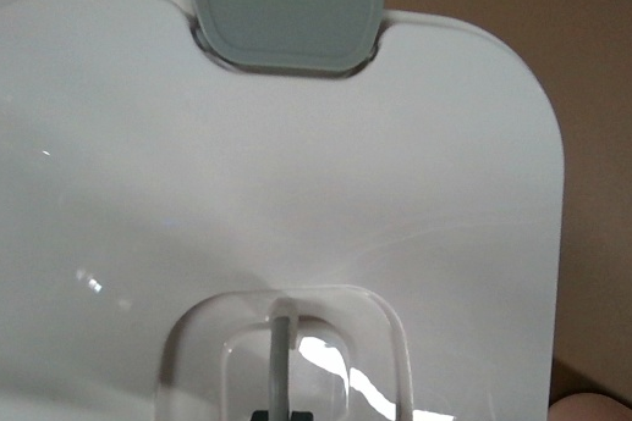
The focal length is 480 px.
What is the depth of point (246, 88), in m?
0.154
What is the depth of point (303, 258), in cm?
16.6
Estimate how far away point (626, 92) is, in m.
0.396
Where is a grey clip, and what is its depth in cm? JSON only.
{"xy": [267, 26], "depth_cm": 14.8}
